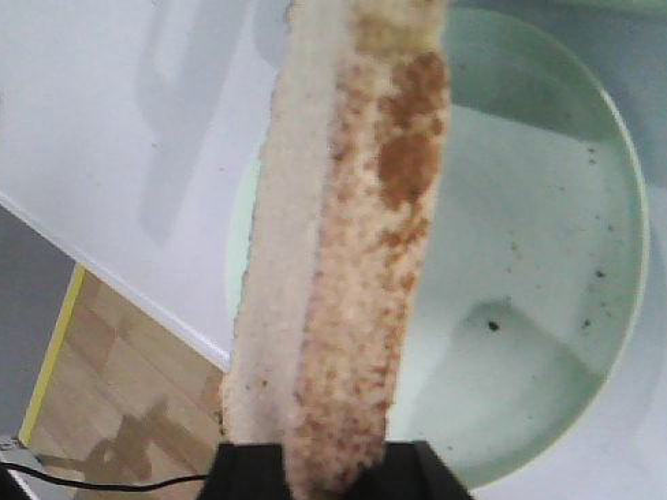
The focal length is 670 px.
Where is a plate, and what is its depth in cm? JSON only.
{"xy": [526, 303], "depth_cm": 24.1}
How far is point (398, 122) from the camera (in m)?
0.10
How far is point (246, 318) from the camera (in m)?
0.16
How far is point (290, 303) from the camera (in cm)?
11.8
